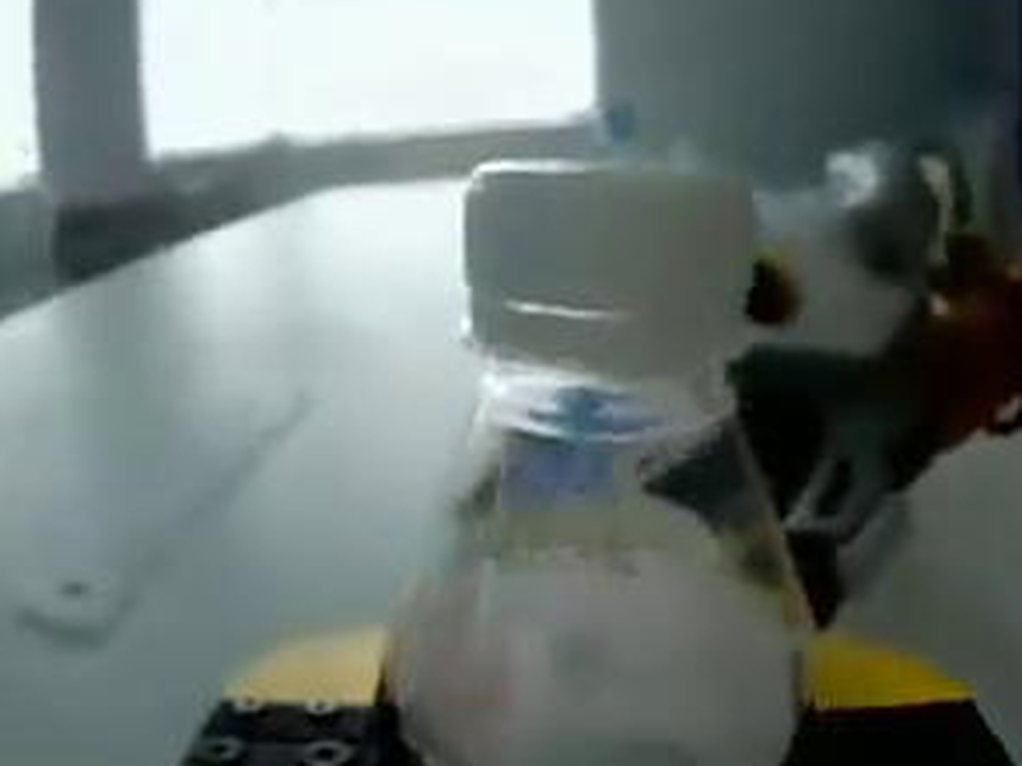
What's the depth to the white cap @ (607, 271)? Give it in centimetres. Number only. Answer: 7
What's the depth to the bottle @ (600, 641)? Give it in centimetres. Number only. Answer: 7
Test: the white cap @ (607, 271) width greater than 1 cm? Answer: yes
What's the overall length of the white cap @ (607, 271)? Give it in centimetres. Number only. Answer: 3
